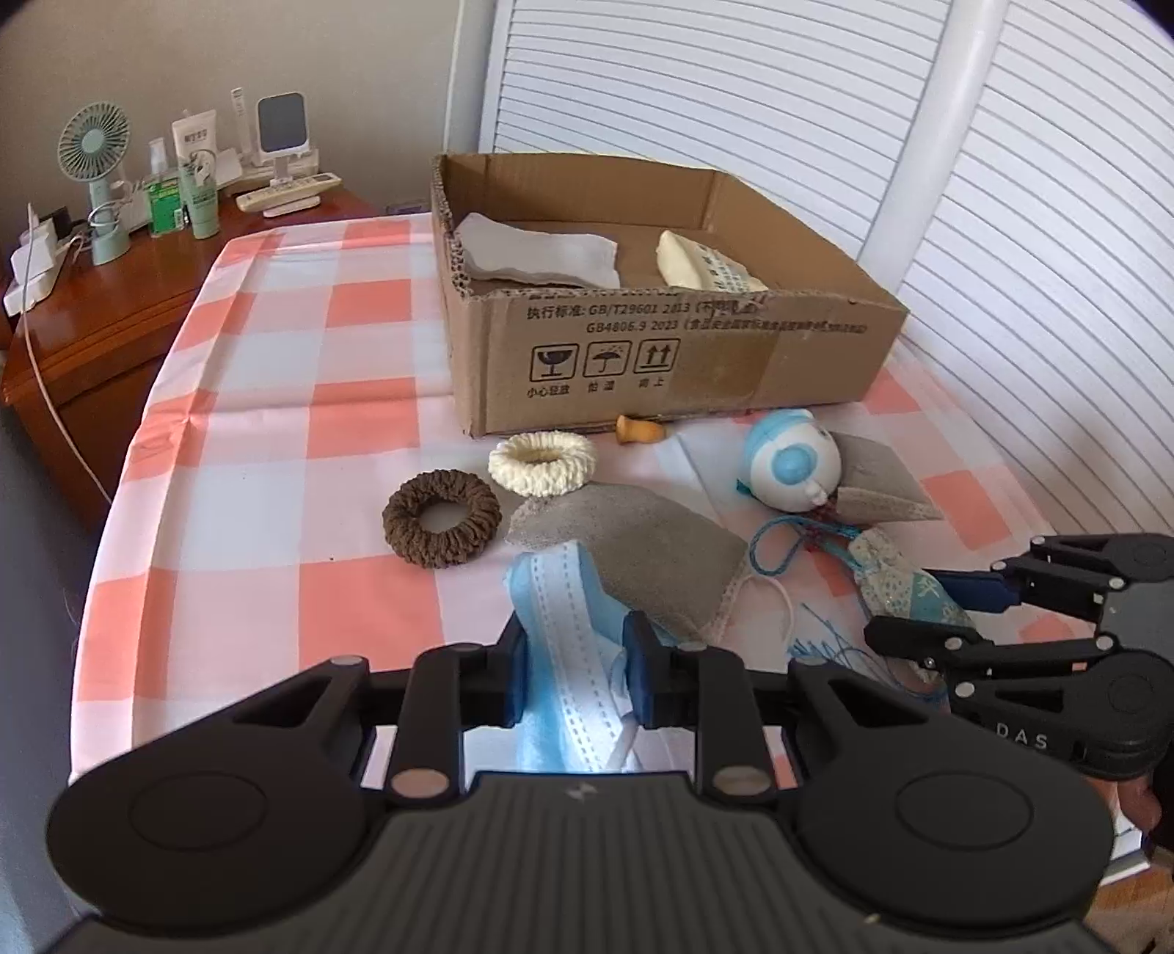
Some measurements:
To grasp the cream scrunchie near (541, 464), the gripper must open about 45 millimeters.
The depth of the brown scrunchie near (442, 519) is 216 millimeters.
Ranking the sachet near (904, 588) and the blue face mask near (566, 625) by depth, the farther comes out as the sachet.
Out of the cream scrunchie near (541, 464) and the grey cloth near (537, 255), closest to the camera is the cream scrunchie.
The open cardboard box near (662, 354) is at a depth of 243 millimeters.
